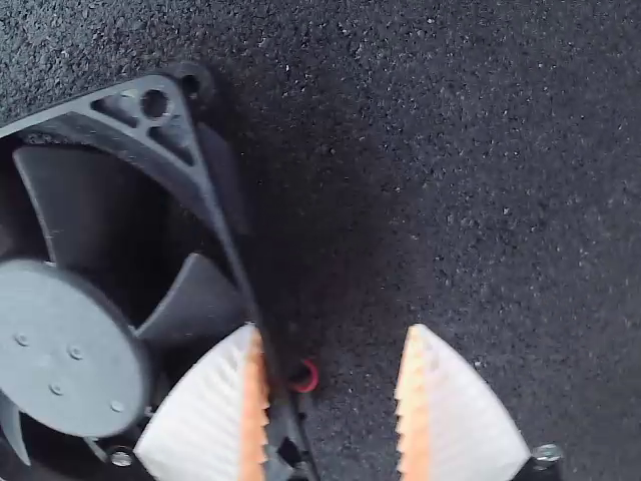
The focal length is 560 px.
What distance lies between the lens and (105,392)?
10.1 cm

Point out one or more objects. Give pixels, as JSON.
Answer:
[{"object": "small red ring", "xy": [304, 376]}, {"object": "fan", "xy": [81, 340]}]

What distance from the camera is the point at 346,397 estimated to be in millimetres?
139

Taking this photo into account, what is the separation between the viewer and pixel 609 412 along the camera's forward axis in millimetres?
148

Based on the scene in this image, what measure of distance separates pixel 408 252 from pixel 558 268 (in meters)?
0.039

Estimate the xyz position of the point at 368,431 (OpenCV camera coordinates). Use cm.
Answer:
(1.1, 4.9, 14.4)

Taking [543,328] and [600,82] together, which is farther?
[543,328]

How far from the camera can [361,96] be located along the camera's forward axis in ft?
0.355

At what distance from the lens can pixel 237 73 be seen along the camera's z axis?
105 millimetres

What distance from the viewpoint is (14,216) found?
0.291 ft

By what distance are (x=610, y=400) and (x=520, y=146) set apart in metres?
0.090

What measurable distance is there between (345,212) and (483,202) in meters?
0.031

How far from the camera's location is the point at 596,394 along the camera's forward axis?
0.472ft

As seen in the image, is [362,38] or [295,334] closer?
[362,38]

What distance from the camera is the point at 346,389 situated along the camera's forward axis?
0.452ft

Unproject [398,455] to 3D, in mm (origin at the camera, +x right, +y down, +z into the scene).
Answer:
(20, 58, 147)

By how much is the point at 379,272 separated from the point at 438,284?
0.57 inches
